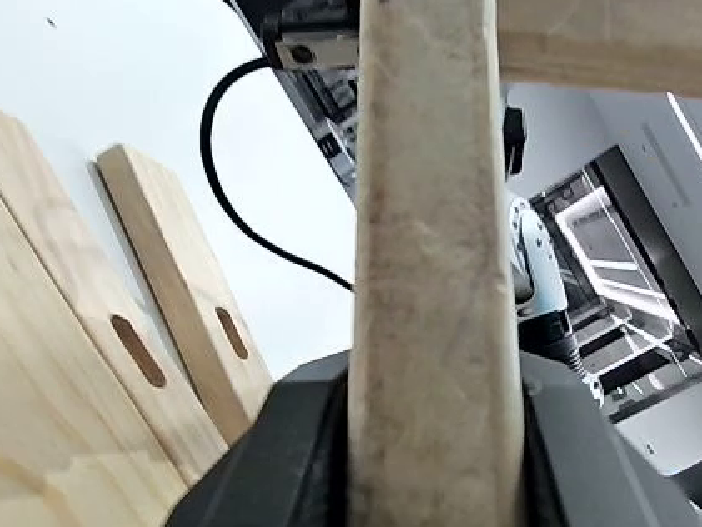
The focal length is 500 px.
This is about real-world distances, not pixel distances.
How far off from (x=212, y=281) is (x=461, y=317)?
22.1cm

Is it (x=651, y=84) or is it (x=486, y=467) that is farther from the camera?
(x=651, y=84)

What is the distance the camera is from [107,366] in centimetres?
18.3

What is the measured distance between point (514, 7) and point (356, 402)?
0.110 meters

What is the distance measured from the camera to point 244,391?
0.237 m

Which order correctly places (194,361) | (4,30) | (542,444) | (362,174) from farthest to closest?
(4,30) → (194,361) → (362,174) → (542,444)

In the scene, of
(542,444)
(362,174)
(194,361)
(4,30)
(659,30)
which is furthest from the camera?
(4,30)

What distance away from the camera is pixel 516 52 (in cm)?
13.0

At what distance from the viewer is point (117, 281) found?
0.217m

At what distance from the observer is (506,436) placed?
0.208 ft

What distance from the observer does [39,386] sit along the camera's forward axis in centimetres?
15.7

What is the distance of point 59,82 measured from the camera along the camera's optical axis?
317 millimetres

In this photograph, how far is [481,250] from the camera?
0.243ft

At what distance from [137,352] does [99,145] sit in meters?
0.154

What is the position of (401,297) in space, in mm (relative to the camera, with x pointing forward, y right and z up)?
(73, 7, -5)

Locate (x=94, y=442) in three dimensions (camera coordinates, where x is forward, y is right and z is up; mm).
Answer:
(160, -76, -55)

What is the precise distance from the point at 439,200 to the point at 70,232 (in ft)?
0.594

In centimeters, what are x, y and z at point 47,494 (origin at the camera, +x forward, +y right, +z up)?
(13.9, -7.9, -6.1)

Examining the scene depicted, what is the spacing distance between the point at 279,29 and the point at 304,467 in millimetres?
161

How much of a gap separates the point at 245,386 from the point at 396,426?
188 millimetres

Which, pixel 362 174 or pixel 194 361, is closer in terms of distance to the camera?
pixel 362 174

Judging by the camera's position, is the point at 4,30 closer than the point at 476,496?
No

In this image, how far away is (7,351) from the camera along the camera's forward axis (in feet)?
0.513
